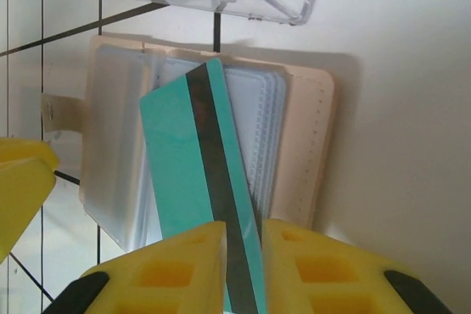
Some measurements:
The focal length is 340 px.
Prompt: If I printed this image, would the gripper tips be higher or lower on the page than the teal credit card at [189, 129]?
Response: Lower

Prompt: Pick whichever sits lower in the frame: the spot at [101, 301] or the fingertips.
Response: The spot at [101, 301]

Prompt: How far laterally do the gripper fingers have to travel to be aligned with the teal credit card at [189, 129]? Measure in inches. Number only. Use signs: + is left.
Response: 0.8

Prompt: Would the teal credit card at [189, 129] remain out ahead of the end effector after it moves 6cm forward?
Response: No

